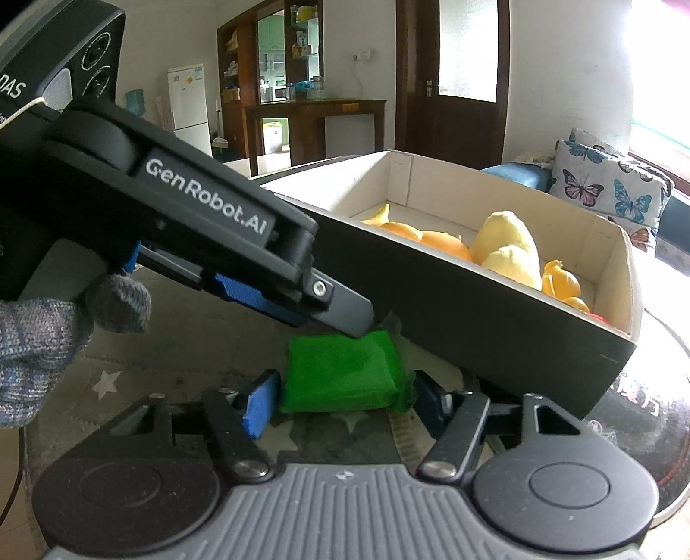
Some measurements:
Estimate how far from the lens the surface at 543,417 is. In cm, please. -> about 7cm
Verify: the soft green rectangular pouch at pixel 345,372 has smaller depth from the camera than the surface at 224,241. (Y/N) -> N
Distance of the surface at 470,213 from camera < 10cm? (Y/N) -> N
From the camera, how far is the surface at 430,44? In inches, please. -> about 72in
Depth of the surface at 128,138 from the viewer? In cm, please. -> about 6cm
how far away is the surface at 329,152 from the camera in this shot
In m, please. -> about 2.85m
